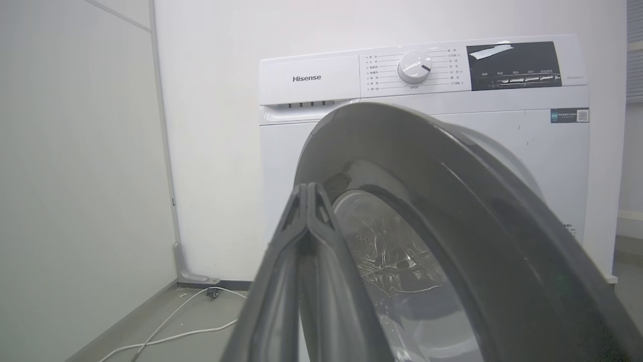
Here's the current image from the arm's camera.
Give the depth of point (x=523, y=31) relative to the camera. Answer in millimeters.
849 mm.
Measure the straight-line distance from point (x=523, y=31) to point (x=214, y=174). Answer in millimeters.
1368 mm.
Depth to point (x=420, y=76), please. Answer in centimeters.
43.0 cm.
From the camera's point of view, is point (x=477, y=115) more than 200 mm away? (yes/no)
Yes.
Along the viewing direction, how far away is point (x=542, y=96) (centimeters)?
40.9 cm.
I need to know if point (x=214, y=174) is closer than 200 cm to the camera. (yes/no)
Yes.
